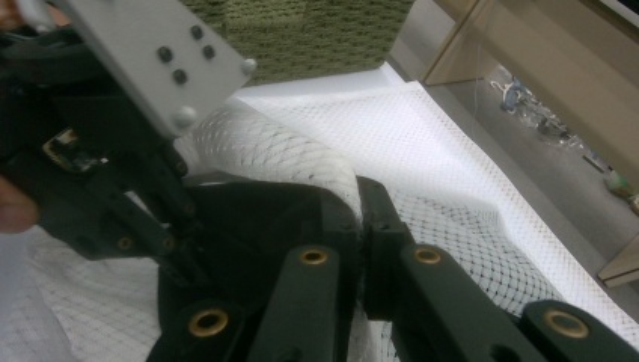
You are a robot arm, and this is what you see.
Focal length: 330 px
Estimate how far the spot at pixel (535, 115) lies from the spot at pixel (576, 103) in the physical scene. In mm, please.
About 640 mm

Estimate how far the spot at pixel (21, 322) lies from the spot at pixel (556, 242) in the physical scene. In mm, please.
About 464 mm

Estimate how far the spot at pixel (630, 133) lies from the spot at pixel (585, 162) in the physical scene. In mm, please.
About 769 mm

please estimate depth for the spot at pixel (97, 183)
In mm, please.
About 118 mm

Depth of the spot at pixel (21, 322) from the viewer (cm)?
About 18.1 cm

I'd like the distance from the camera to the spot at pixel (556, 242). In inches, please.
About 14.2 in

